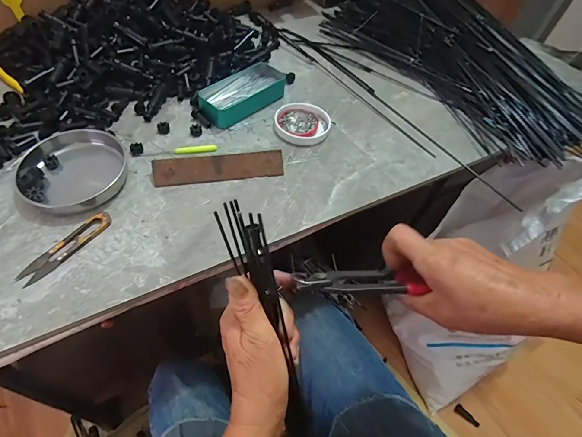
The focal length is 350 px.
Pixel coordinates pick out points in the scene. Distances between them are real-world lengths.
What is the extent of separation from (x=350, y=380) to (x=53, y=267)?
0.422 m

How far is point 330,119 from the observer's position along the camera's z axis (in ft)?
1.925

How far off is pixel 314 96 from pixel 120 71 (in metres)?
0.342

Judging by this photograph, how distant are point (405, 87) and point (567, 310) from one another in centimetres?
52.0

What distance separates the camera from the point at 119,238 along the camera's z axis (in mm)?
405

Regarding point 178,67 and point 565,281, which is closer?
point 565,281

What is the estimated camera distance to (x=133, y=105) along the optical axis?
552mm

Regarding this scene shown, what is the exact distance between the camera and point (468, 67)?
659 millimetres

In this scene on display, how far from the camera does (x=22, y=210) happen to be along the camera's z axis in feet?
1.361

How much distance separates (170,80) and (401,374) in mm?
1065

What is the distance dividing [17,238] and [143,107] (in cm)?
28.0

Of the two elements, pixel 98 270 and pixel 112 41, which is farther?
pixel 112 41

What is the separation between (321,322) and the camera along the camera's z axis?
56.5cm

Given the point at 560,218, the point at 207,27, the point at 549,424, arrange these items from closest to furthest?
the point at 207,27
the point at 560,218
the point at 549,424

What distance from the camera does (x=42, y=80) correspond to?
0.531 m

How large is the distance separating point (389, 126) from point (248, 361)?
0.473 meters

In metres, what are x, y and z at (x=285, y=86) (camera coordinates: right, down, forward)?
(-0.012, -0.243, 0.640)

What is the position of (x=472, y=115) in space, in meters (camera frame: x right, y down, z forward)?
(0.308, -0.176, 0.631)

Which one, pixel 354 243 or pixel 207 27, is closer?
pixel 207 27

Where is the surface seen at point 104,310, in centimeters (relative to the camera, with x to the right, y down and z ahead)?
(-20.1, 9.9, 35.2)

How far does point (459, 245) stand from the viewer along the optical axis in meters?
0.312

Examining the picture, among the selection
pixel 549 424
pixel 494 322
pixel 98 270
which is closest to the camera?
pixel 494 322

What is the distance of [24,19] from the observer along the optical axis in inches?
23.56
